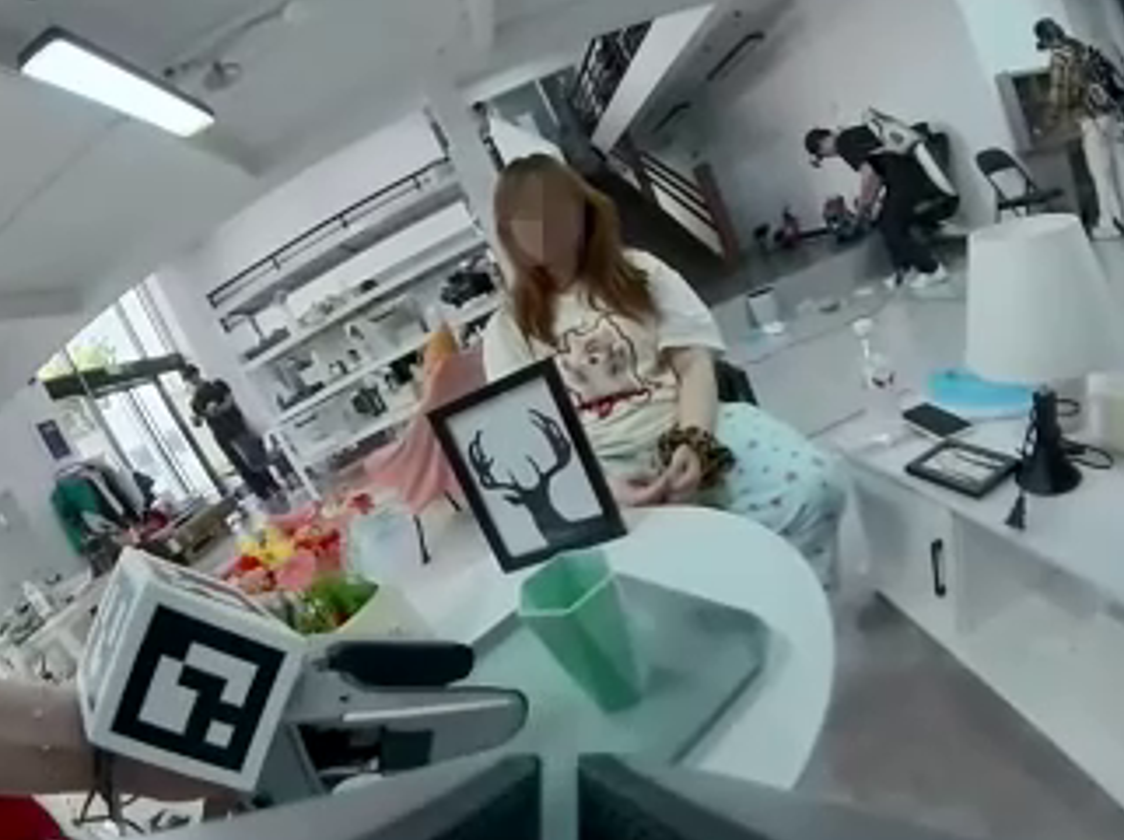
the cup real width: 0.051 meters.
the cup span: 0.102 meters.
